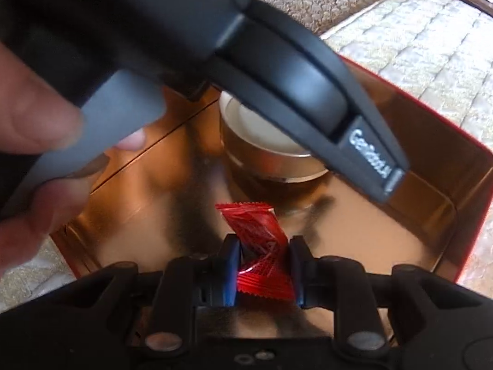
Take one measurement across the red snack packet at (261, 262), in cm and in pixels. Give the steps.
Physical size ≈ 4.0 cm
Edge pixels: (246, 203), (271, 298)
Size in pixels = sqrt((271 - 246)^2 + (298 - 203)^2) = 98 px
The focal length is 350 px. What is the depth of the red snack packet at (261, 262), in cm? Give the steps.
Depth = focal length * physical size / size in pixels = 350 * 4.0 / 98 = 14.3 cm
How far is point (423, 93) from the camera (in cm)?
27.4
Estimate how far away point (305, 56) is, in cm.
6.8
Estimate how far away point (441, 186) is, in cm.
19.6
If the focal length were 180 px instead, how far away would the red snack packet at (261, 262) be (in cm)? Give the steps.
Depth = focal length * physical size / size in pixels = 180 * 4.0 / 98 = 7.3 cm
